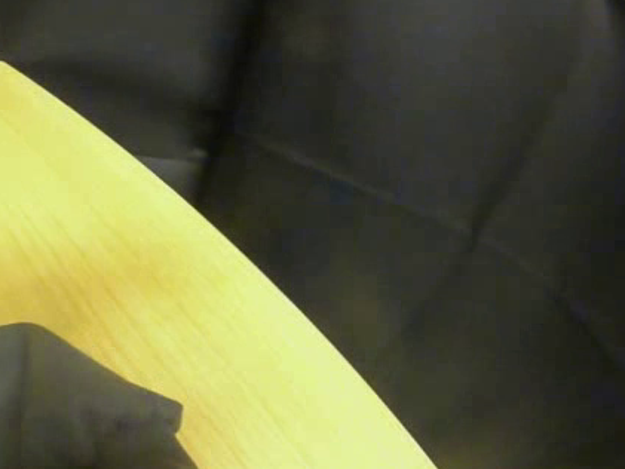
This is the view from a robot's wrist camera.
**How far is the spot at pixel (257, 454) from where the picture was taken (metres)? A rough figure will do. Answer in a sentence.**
The distance between the lens and the spot at pixel (257, 454) is 0.15 metres.

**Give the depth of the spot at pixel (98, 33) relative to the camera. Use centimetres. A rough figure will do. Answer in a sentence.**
Relative to the camera, the spot at pixel (98, 33) sits at a depth of 35 centimetres.

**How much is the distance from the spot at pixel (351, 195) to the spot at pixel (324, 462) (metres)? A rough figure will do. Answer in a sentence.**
The segment joining the spot at pixel (351, 195) and the spot at pixel (324, 462) has a length of 0.29 metres.

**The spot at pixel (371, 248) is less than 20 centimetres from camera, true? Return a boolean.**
False

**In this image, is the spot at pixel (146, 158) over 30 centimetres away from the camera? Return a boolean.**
True

